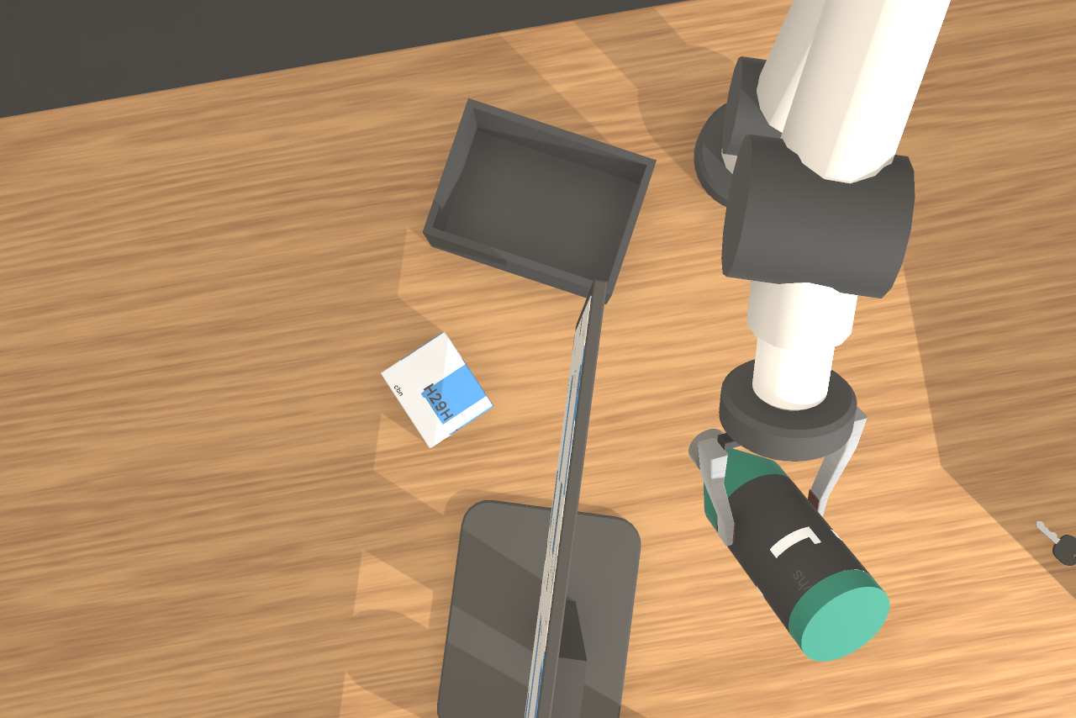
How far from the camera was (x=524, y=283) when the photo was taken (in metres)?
1.124

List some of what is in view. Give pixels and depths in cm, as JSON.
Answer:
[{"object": "bin", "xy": [537, 200], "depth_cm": 112.5}, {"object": "bottle", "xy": [796, 558], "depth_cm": 72.5}]

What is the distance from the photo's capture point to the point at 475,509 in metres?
1.104

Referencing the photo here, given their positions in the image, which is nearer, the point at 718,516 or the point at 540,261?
the point at 718,516

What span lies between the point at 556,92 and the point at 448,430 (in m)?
0.341

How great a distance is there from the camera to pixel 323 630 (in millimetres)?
1108

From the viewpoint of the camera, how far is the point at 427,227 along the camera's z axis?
103.9cm

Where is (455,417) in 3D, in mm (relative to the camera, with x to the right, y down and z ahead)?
(-77, 54, 1091)

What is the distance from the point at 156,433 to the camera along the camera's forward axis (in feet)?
3.668

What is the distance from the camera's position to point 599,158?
42.34 inches

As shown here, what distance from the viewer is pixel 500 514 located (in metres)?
1.104

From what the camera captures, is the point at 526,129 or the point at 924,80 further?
the point at 924,80

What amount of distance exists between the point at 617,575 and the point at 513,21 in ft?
3.170

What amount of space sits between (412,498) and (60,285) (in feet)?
1.290

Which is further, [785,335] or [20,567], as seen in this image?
[20,567]

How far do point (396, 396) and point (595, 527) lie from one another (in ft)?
0.731

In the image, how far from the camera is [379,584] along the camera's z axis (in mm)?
1110

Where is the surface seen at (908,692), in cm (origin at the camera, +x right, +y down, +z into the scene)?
(34.8, 31.3, 110.5)
